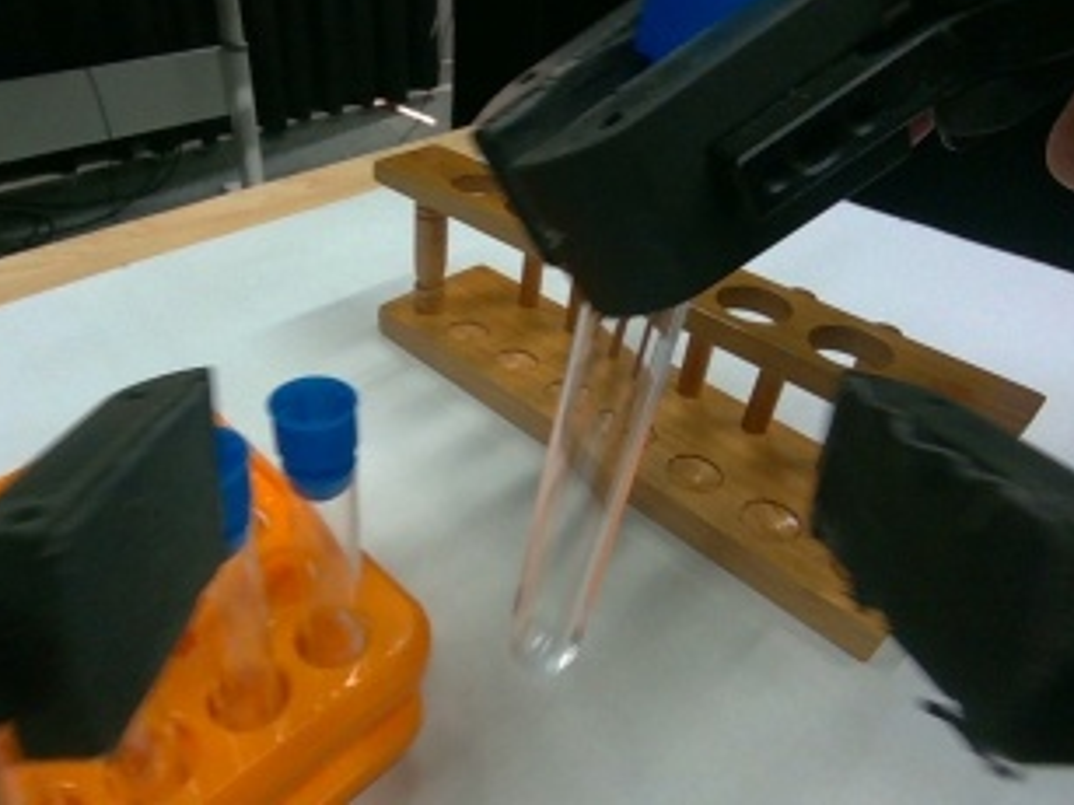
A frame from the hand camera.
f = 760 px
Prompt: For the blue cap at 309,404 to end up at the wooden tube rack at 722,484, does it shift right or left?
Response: right

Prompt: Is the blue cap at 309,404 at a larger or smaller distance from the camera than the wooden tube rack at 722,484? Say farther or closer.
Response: closer

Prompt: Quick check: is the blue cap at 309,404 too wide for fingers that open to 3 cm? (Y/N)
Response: N

